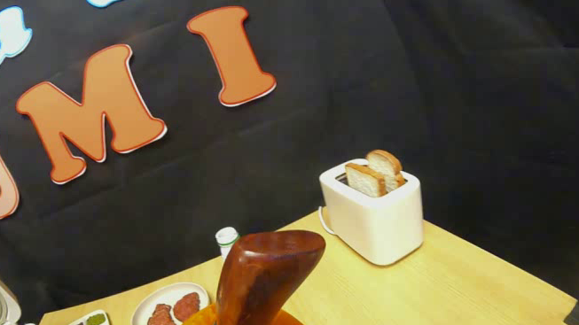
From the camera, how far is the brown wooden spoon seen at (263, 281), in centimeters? Approximately 7.7cm.
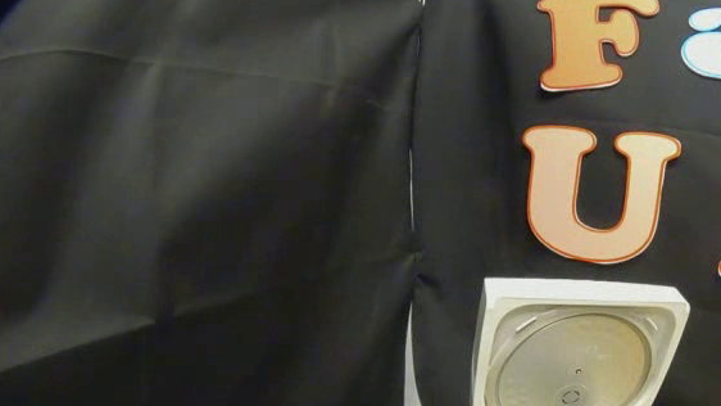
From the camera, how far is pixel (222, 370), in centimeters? Approximately 59.9cm.
